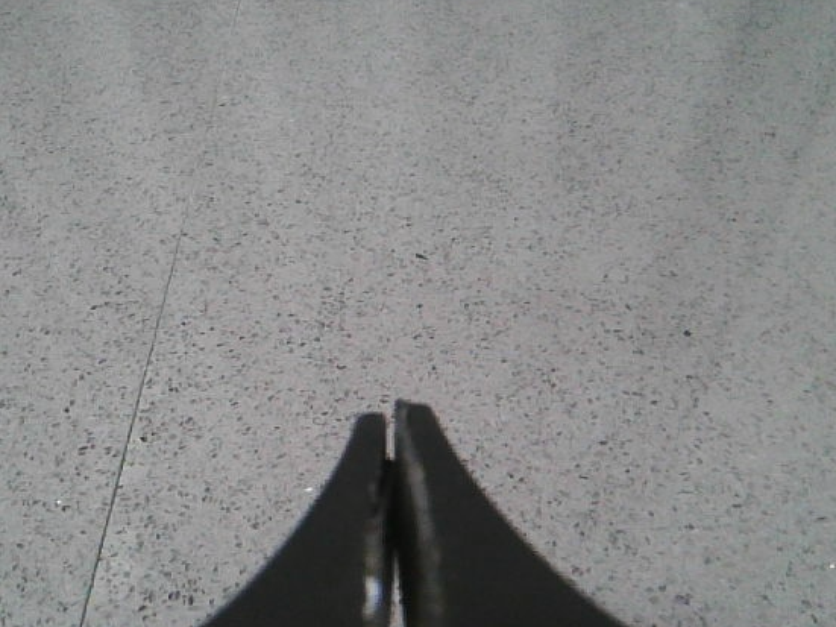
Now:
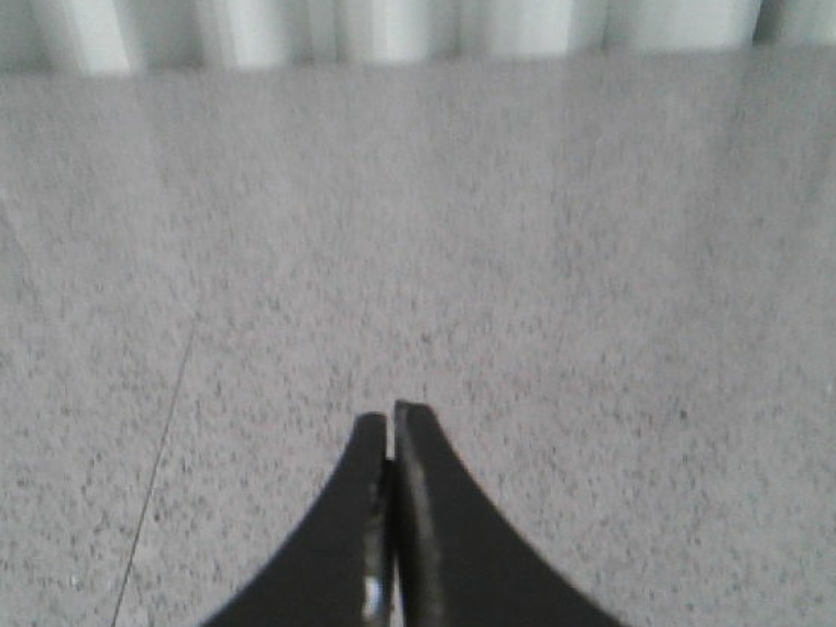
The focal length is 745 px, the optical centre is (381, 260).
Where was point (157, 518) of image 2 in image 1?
[143, 438]
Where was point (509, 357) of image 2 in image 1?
[507, 275]
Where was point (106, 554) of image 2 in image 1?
[92, 475]
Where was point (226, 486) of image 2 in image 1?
[215, 406]
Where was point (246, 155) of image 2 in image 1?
[231, 64]
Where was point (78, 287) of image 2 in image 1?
[55, 202]
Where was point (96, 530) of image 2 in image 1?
[81, 451]
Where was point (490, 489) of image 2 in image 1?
[487, 409]
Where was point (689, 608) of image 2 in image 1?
[689, 527]
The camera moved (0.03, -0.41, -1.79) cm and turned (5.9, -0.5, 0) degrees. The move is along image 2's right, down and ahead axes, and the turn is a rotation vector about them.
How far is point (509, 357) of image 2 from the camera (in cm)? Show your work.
Same point in image 1: (507, 275)
Lens distortion: small
With the camera's turn undone = (507, 275) rotated by (-5.9, 0.5, 0) degrees = (515, 352)
Disparity in x = 515 - 509 = 6 px, too small to triangulate
Depth by eye: about 37.3 cm
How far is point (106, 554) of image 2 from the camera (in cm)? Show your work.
Same point in image 1: (92, 475)
Lens distortion: small
With the camera's turn undone = (92, 475) rotated by (-5.9, 0.5, 0) degrees = (89, 560)
Disparity in x = 89 - 106 = -17 px
Pixels from centre = 89 - 381 = -292 px
Depth = (focal length * move right - pixels from centre * move ahead) / disparity = (745 * 0.03 - (-292) * (-1.79)) / (-17) = (22.35 - 522.68) / (-17) = -500.33 / (-17) = 29.4 cm
